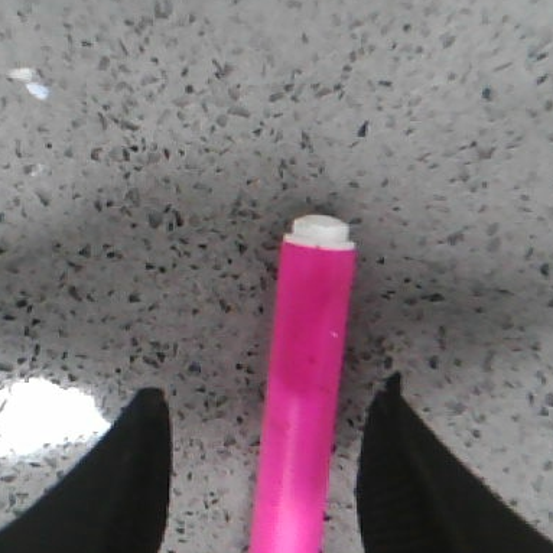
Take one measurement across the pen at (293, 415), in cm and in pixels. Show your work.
Physical size ≈ 1.5 cm
Opposite edges: (265, 412), (335, 420)
Apparent size = √((335 - 265)² + (420 - 412)²) = 70 px
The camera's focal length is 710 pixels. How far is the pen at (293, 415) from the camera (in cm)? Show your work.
Distance = focal length × physical size / apparent size = 710 × 1.5 / 70 = 15.2 cm
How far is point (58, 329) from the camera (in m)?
0.156
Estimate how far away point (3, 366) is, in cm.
15.5
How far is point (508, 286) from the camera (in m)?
0.166
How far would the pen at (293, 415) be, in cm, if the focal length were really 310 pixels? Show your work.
Distance = focal length × physical size / apparent size = 310 × 1.5 / 70 = 6.6 cm
